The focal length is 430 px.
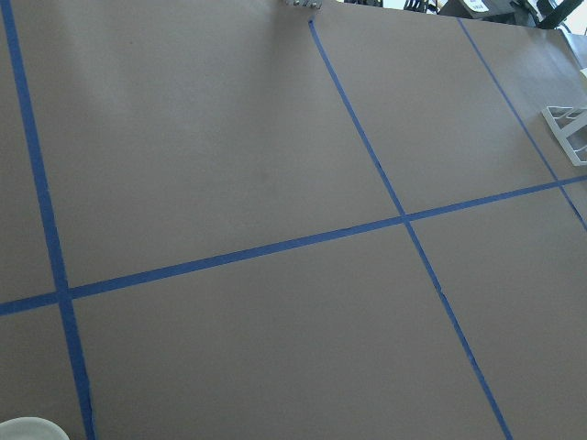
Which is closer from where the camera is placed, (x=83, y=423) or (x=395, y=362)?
(x=83, y=423)

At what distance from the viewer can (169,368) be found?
0.362 m

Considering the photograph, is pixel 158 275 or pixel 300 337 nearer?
pixel 158 275

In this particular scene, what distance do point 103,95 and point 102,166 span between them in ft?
0.288

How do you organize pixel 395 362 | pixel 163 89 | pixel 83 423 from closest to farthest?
1. pixel 83 423
2. pixel 395 362
3. pixel 163 89

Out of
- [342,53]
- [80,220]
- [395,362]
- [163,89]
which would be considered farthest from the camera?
[342,53]

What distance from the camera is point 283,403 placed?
1.276 feet

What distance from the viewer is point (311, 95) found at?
1.931 ft

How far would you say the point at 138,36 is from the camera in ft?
1.660

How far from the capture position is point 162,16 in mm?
537

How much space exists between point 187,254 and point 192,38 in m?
0.295

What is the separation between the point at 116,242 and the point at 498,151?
2.054 ft

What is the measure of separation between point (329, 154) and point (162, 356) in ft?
1.047

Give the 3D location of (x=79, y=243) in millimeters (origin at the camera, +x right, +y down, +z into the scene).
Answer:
(-189, 18, 376)

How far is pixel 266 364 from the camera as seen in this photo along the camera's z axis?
0.398 m

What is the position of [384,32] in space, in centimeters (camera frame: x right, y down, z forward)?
(15.7, -33.0, 73.9)

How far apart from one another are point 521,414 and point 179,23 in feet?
2.082

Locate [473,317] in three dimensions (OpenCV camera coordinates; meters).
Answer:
(0.225, 0.119, 0.534)

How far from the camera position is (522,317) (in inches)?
22.48

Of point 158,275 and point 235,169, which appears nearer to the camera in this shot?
point 158,275

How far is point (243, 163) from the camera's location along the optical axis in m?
0.489

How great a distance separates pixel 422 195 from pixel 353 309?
217mm

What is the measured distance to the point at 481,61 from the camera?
844 mm
